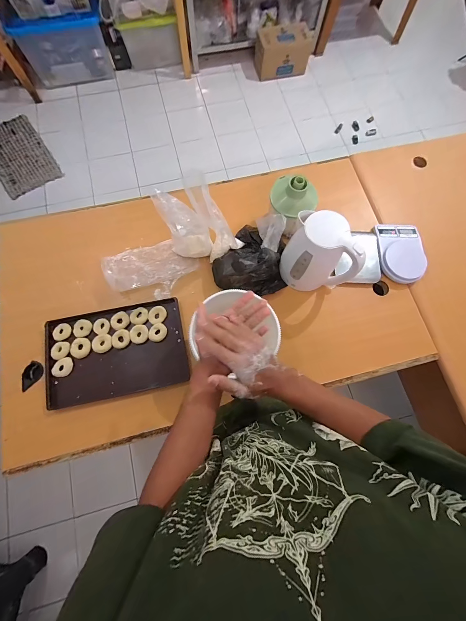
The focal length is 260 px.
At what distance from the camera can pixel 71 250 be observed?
0.769m

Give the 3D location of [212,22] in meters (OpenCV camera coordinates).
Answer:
(-0.130, -1.833, 1.637)

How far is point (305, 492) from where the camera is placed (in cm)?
27.8

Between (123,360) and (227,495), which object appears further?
(123,360)

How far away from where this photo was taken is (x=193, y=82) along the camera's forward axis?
1.864 meters

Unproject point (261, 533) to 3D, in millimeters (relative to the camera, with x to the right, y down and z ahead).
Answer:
(25, 201, 232)

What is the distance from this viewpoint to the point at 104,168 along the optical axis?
5.531 ft

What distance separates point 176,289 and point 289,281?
1.097 feet

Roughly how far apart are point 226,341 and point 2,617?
1456 millimetres

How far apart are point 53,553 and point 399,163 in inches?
83.29

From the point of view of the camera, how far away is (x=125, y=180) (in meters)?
1.677

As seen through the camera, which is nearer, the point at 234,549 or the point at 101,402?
the point at 234,549

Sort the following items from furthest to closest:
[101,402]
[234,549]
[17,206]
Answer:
1. [17,206]
2. [101,402]
3. [234,549]

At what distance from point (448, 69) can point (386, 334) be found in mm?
2379

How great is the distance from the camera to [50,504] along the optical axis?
3.931 ft

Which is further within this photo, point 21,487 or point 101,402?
point 21,487

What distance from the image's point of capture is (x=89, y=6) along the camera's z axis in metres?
1.537

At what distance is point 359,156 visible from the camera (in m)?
0.894

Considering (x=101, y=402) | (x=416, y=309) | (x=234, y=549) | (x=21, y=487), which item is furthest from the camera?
(x=21, y=487)

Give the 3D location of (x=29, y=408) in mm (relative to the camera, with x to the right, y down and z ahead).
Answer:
(-533, 258, 676)

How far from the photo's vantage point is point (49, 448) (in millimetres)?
656

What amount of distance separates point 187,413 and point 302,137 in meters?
1.948

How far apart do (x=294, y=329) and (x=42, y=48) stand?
238.8 centimetres
